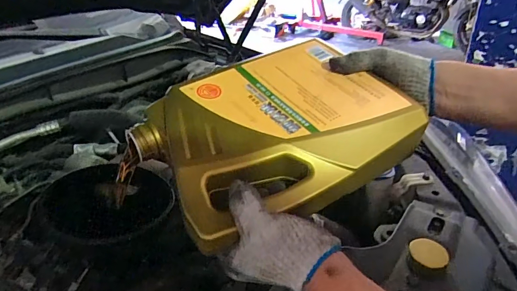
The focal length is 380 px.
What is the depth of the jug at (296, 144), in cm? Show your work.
Opposite edges: (179, 203), (421, 105)
True span ≈ 32.1 cm
Apparent span = √((421 - 179)² + (203 - 105)²) = 261 px
Depth = focal length · true span / apparent span = 380 · 32.1 / 261 = 46.7 cm
